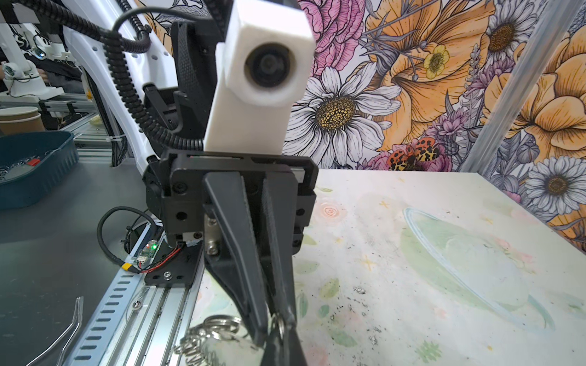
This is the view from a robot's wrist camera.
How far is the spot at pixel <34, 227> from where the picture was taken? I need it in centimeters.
40.7 centimeters
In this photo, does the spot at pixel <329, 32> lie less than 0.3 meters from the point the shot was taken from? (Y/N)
N
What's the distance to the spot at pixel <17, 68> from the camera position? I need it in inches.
33.7 inches
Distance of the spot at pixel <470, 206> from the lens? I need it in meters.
0.572 meters
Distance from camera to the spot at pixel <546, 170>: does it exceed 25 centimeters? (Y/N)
Y
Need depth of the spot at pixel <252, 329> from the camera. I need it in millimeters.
95 millimeters
